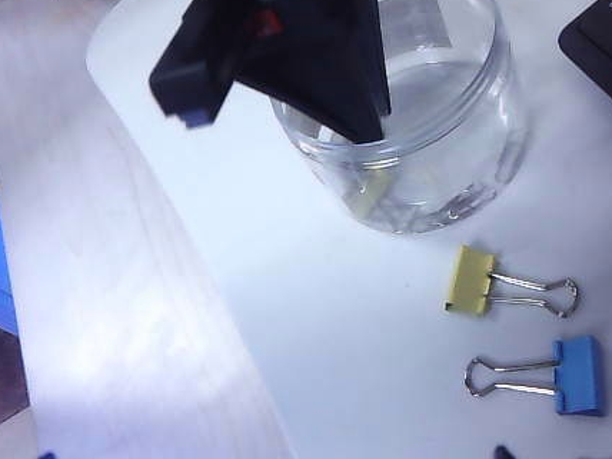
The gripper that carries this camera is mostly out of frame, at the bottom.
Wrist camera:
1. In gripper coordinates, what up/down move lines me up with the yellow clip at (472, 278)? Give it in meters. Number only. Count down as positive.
0.079
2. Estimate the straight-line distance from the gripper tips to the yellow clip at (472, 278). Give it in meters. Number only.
0.175
